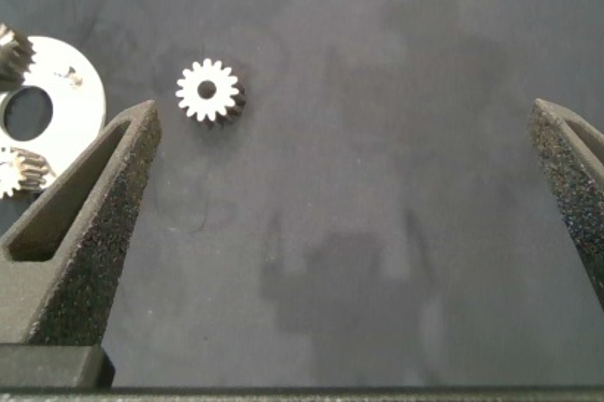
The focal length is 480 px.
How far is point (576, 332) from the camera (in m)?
0.35
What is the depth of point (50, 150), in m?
0.40
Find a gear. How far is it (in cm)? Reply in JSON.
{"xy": [209, 92], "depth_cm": 39.1}
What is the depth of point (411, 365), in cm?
35.8
